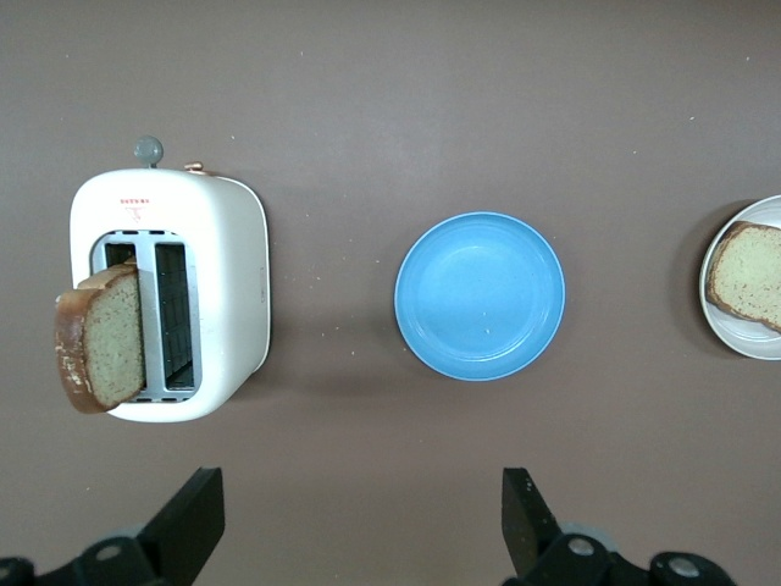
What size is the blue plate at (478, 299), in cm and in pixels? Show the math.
Actual span ≈ 19.8 cm
Opposite edges: (419, 357), (539, 236)
Apparent span = sqrt((539 - 419)^2 + (357 - 236)^2) = 170 px
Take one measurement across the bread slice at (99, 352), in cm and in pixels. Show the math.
Actual span ≈ 10.3 cm
Opposite edges: (94, 275), (103, 410)
Apparent span = sqrt((103 - 94)^2 + (410 - 275)^2) = 135 px
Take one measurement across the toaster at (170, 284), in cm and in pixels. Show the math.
Actual span ≈ 21.6 cm
Opposite edges: (166, 170), (175, 420)
Apparent span = sqrt((175 - 166)^2 + (420 - 170)^2) = 250 px
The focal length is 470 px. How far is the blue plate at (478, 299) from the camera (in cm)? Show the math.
Depth = focal length * actual span / apparent span = 470 * 19.8 / 170 = 54.7 cm
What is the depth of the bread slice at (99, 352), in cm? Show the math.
Depth = focal length * actual span / apparent span = 470 * 10.3 / 135 = 35.9 cm
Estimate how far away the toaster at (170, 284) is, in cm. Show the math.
Depth = focal length * actual span / apparent span = 470 * 21.6 / 250 = 40.6 cm
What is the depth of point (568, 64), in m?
0.532
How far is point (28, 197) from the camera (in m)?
0.541
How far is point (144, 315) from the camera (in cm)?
40.6
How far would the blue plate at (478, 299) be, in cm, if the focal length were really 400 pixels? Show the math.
Depth = focal length * actual span / apparent span = 400 * 19.8 / 170 = 46.6 cm
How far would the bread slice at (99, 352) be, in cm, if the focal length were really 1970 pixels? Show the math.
Depth = focal length * actual span / apparent span = 1970 * 10.3 / 135 = 150.3 cm
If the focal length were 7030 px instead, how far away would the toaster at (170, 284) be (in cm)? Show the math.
Depth = focal length * actual span / apparent span = 7030 * 21.6 / 250 = 607.4 cm
